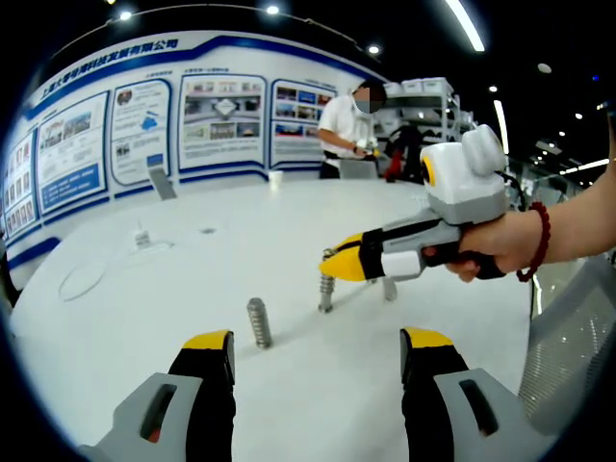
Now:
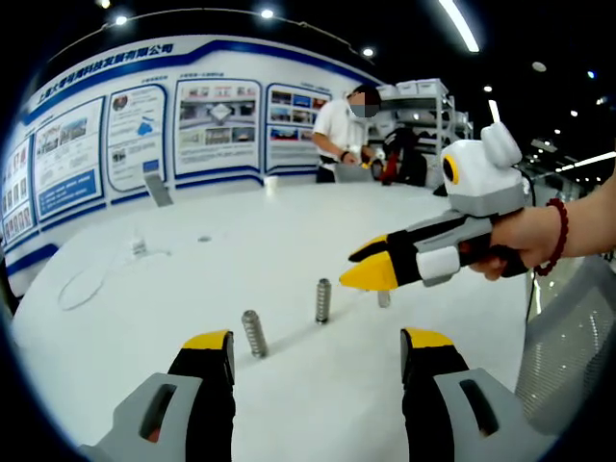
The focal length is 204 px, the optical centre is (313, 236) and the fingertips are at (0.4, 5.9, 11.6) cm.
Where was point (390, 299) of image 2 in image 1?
[397, 292]
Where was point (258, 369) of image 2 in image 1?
[261, 360]
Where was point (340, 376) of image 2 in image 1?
[342, 371]
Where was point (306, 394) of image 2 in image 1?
[309, 387]
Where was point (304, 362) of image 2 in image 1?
[307, 354]
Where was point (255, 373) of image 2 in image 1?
[258, 365]
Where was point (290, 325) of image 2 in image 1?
[293, 316]
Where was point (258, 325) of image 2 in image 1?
[263, 314]
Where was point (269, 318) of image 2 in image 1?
[273, 308]
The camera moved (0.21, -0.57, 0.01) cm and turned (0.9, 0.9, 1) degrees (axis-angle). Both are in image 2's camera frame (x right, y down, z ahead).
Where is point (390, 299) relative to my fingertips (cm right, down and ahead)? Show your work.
In image 1: (397, 292)
Lens distortion: small
With the camera's turn undone = (397, 292) rotated by (-0.9, -0.9, -1) degrees = (395, 294)
Disparity in x = 395 - 390 = 5 px, too small to triangulate
Estimated depth: about 26.1 cm
Right of the camera: about 10.8 cm
Down from the camera: about 8.8 cm
Offset = (right, down, depth) - fingertips = (10.8, 8.8, 26.1) - (0.4, 5.9, 11.6) = (10.4, 2.9, 14.5) cm
Between the fingers? no
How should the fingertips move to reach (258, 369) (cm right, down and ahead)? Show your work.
In image 1: (261, 360)
Lens distortion: too large to triangulate
Estimated depth: about 16.0 cm
Right of the camera: about -5.3 cm
Down from the camera: about 12.7 cm
Offset = (right, down, depth) - fingertips = (-5.3, 12.7, 16.0) - (0.4, 5.9, 11.6) = (-5.7, 6.8, 4.4) cm
Between the fingers? no
